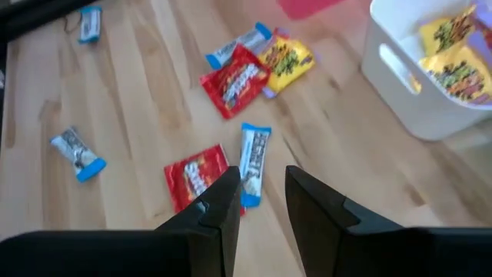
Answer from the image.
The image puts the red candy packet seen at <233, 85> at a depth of 12.0 inches.
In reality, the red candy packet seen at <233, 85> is 3.0 inches wide.
